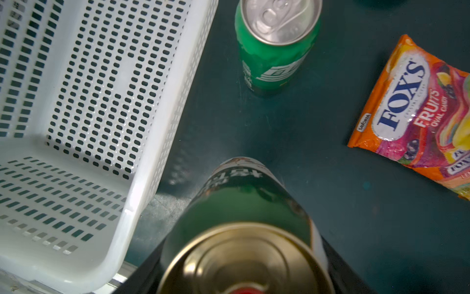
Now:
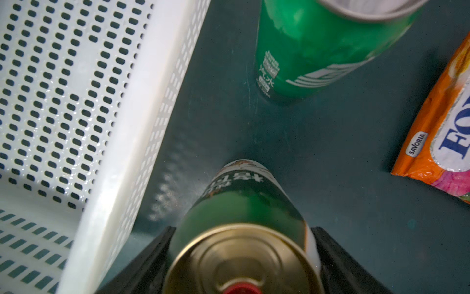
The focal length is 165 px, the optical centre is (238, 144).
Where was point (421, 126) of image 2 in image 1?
[368, 109]
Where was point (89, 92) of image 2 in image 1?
[128, 92]
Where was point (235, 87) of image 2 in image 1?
[230, 85]
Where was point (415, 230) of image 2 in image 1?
[369, 190]
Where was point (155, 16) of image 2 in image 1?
[180, 47]
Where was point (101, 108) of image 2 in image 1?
[136, 103]
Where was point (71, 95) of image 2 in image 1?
[115, 95]
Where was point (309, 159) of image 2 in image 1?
[285, 137]
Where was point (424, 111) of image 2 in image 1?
[370, 98]
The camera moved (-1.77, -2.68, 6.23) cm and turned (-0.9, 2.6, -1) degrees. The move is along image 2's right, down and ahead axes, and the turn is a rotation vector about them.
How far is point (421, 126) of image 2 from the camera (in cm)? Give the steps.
Same point in image 1: (368, 109)
Lens distortion: small
Corrected for the turn = (368, 109) rotated by (0.9, -2.6, 1) degrees = (357, 110)
Shift in x = 357 - 421 = -64 px
Pixels from centre = 357 - 238 = 119 px
Depth = (focal length × move right - pixels from centre × move ahead) / shift = (165 × (-1.77) - 119 × 6.23) / (-64) = (-292.05 - 741.37) / (-64) = -1033.42 / (-64) = 16.1 cm
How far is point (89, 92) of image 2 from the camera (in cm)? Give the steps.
Same point in image 1: (128, 92)
Lens distortion: small
Corrected for the turn = (128, 92) rotated by (0.9, -2.6, 1) degrees = (117, 85)
Shift in x = 117 - 89 = 28 px
Pixels from centre = 117 - 238 = -121 px
Depth = (focal length × move right - pixels from centre × move ahead) / shift = (165 × (-1.77) - (-121) × 6.23) / 28 = (-292.05 - (-753.83)) / 28 = 461.78 / 28 = 16.5 cm
